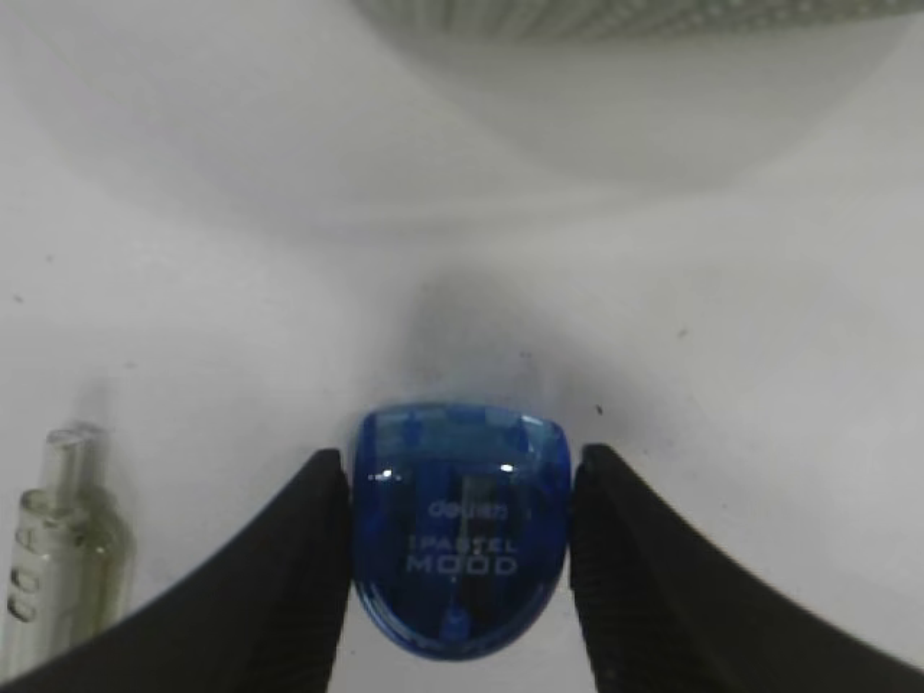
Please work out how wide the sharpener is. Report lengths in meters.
Looks like 0.034 meters.

